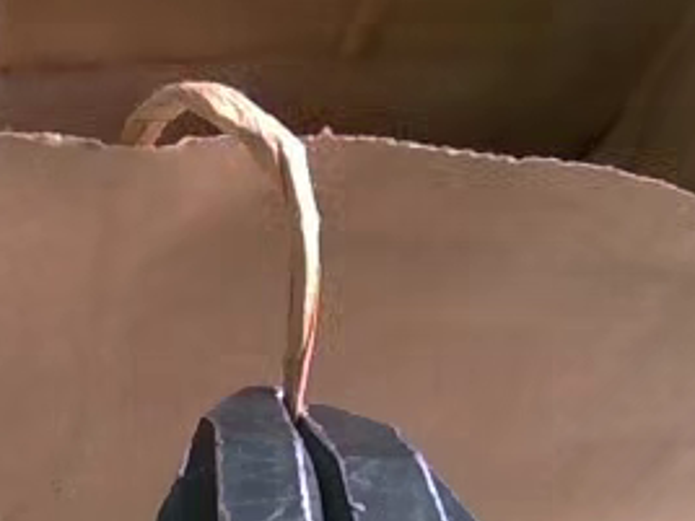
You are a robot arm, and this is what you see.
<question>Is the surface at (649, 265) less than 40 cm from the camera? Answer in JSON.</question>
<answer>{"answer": true}</answer>
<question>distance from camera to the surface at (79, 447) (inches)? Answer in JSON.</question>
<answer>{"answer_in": 5.0}</answer>
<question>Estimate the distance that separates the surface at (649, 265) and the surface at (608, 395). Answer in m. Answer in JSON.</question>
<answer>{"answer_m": 0.031}</answer>
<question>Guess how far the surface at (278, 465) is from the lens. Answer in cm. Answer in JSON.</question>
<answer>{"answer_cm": 7.5}</answer>
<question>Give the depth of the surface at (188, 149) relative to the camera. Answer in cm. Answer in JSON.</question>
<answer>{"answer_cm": 10.5}</answer>
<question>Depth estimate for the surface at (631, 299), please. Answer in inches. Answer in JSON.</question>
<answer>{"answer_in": 5.9}</answer>
